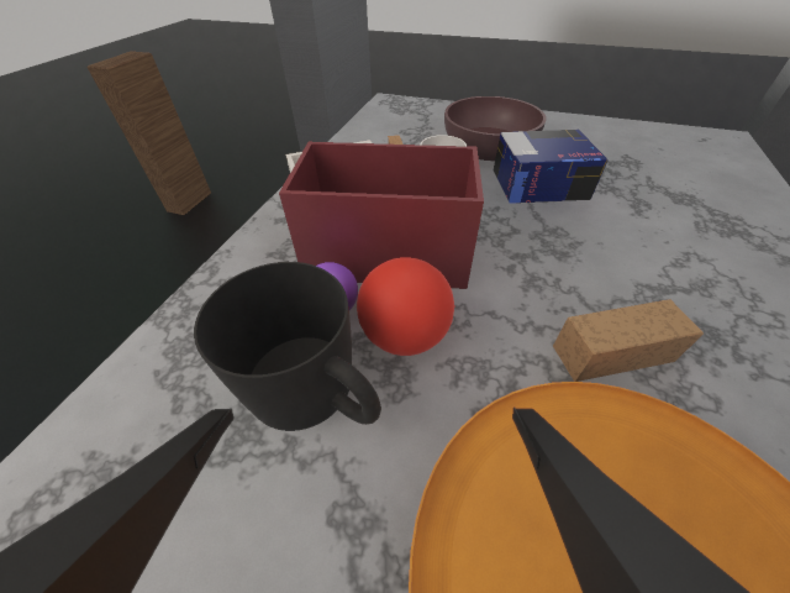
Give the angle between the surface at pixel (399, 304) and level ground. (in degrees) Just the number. 39
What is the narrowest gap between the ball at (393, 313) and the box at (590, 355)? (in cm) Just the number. 7.5
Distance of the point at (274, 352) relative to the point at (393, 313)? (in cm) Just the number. 10.1
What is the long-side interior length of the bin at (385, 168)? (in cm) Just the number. 13.4
